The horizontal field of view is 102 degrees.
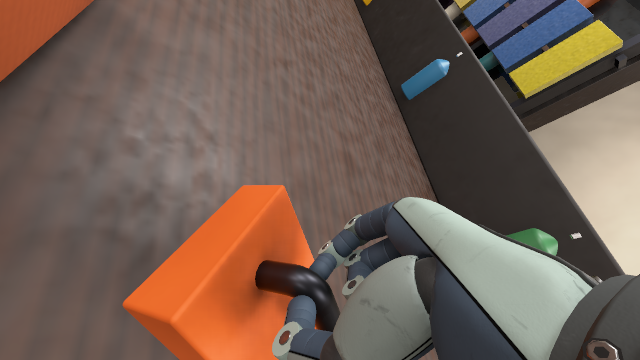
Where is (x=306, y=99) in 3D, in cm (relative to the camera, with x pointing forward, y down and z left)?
(56.2, -17.4, 2.9)

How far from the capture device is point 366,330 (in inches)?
2.91

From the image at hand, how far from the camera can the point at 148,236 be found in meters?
0.235

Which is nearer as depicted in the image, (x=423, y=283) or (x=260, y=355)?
(x=423, y=283)

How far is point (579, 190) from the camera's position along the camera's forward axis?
1.905m

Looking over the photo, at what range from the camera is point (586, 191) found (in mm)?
1878

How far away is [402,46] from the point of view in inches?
46.02

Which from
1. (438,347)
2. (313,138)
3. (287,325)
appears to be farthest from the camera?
(313,138)

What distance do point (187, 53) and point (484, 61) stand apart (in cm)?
197.7

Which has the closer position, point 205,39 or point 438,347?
point 438,347

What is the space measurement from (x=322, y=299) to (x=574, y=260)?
0.823m

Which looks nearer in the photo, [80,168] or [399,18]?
[80,168]

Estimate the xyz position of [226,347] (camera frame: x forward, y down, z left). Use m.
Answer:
(0.119, 0.076, 0.043)

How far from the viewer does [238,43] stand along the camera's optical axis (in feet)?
1.551

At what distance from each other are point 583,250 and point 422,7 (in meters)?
1.076

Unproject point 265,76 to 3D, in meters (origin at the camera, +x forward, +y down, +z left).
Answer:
(0.488, -0.194, 0.102)

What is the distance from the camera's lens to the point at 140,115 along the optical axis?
280mm

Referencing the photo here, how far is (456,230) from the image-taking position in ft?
0.257

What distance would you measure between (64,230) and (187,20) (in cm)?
35.1

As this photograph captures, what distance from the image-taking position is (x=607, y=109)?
189.9 centimetres

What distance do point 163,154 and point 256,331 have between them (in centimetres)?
22.3

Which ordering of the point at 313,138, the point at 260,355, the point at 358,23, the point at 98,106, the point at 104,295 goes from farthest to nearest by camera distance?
1. the point at 358,23
2. the point at 313,138
3. the point at 98,106
4. the point at 104,295
5. the point at 260,355

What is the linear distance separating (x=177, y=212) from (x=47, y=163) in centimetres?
10.3
